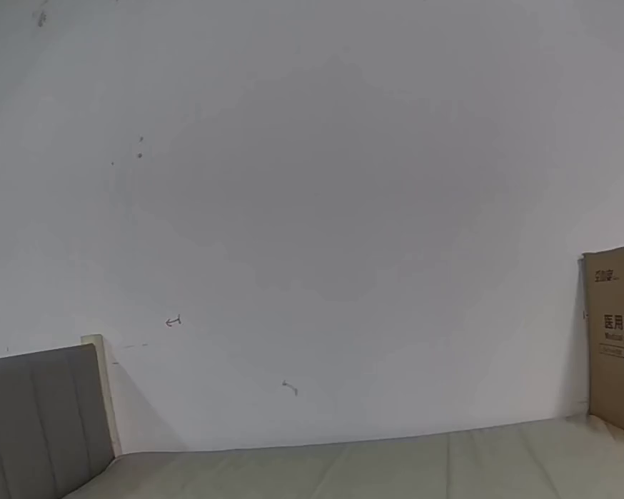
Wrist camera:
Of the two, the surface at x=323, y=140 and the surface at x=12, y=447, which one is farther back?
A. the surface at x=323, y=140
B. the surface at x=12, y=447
A. the surface at x=323, y=140
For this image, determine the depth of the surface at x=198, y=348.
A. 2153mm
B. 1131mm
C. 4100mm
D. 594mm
B. 1131mm
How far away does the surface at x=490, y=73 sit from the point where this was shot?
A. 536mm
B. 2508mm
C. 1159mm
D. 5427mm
C. 1159mm
